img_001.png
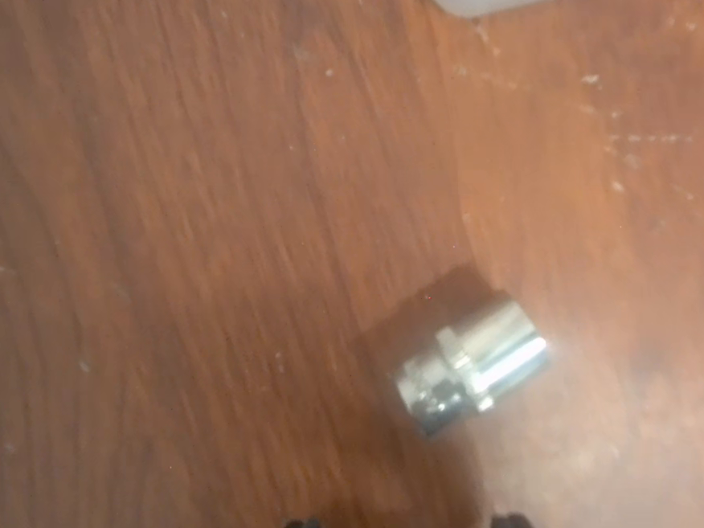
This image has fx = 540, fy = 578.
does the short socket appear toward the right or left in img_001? Right
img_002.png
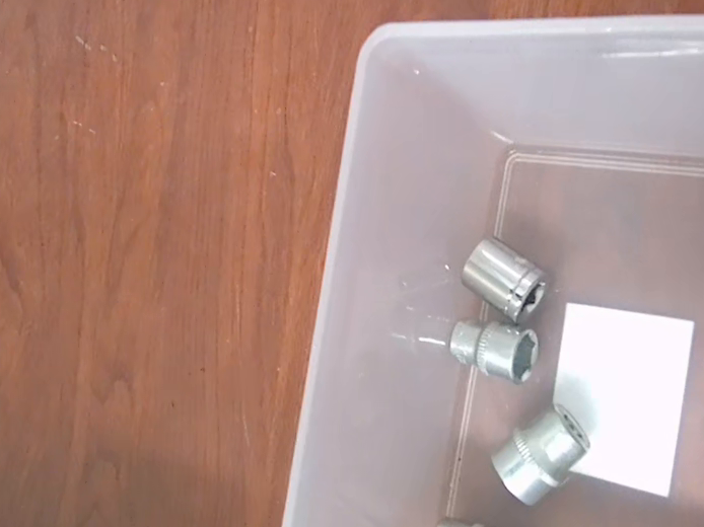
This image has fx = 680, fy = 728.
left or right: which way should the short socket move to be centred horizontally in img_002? Left
